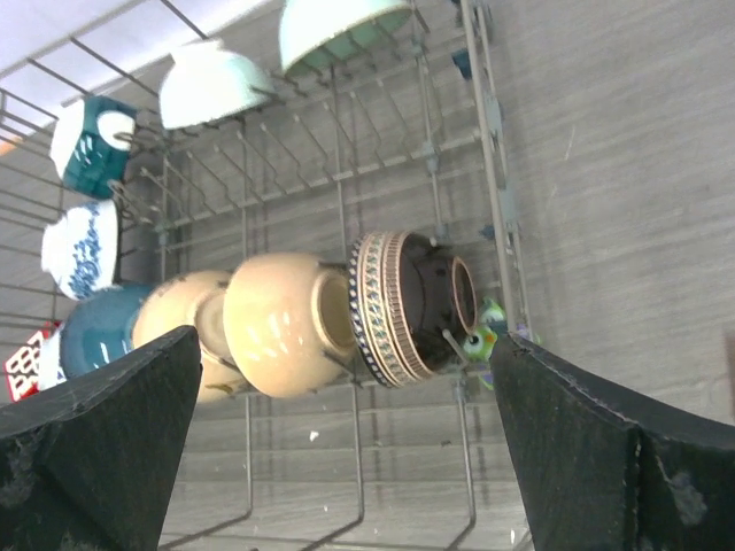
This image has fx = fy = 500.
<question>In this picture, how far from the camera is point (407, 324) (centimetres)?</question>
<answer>Approx. 30.0 centimetres.</answer>
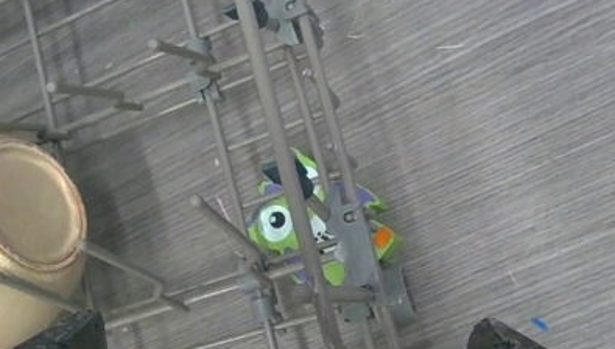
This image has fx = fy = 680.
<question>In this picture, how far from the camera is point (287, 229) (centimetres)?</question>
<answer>Approx. 32.0 centimetres.</answer>
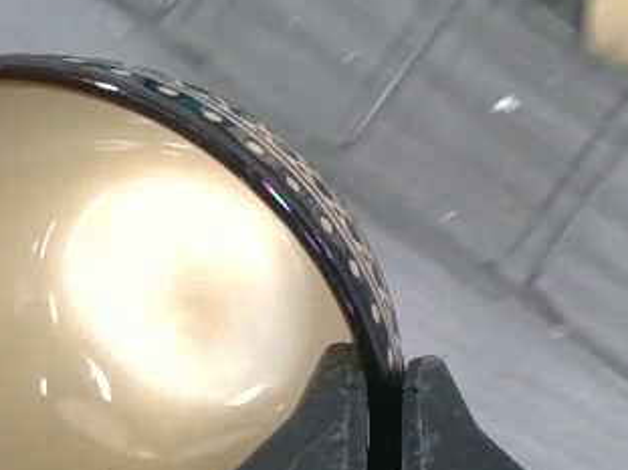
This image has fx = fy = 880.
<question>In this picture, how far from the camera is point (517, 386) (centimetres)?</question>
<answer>Approx. 44.6 centimetres.</answer>
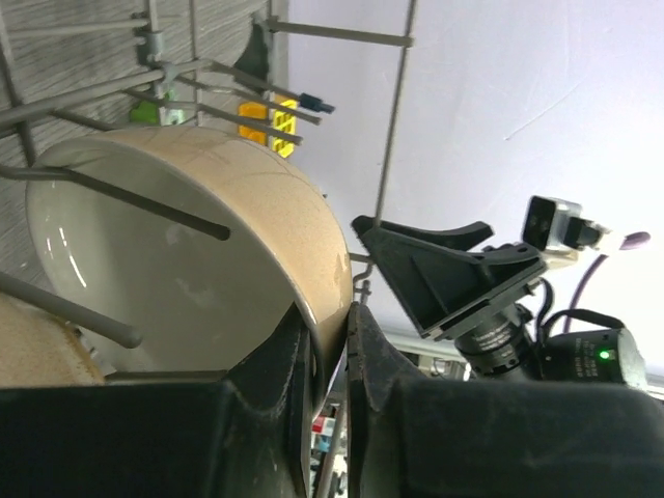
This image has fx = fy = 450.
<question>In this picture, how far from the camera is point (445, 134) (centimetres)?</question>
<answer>Approx. 63.9 centimetres.</answer>
